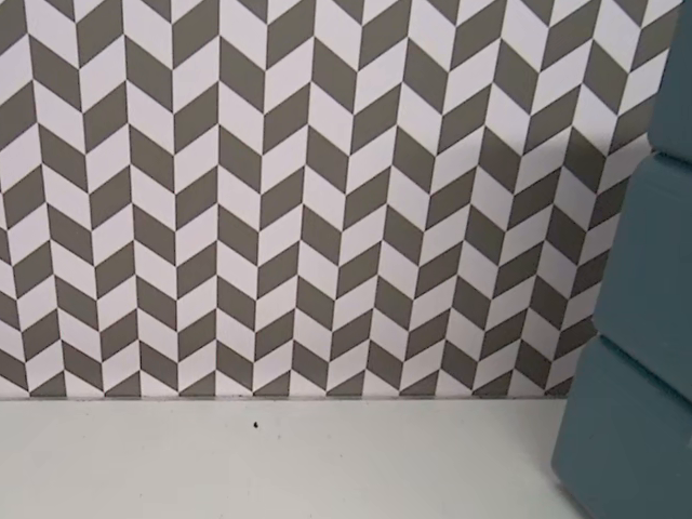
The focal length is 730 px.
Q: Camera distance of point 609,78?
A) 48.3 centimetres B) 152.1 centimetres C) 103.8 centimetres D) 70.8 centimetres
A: A
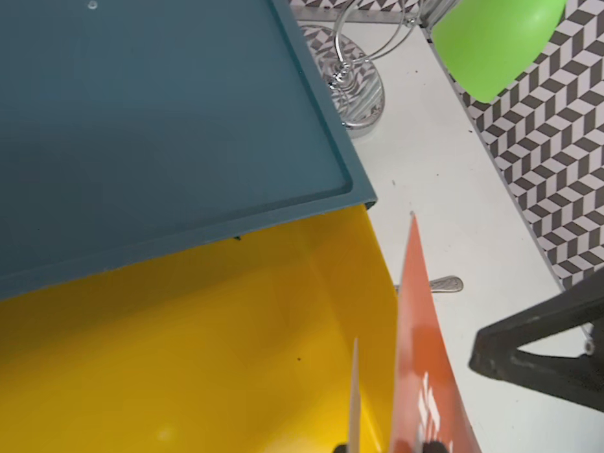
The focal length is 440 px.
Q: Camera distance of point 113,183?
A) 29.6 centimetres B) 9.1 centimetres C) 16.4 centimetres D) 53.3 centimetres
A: C
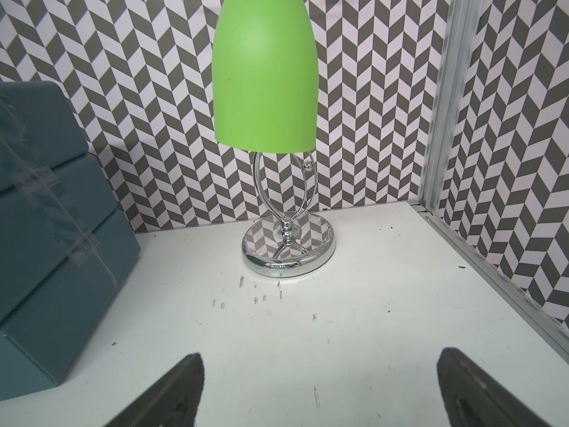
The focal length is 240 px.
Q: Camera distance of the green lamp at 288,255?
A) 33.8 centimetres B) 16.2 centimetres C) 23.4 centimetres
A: A
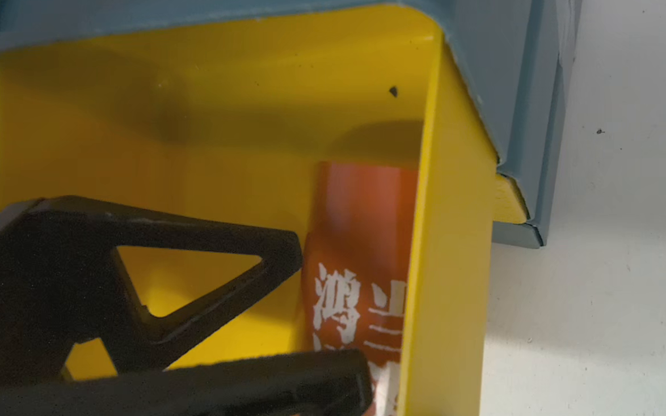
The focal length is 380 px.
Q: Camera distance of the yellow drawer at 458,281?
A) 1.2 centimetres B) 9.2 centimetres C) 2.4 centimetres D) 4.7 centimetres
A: B
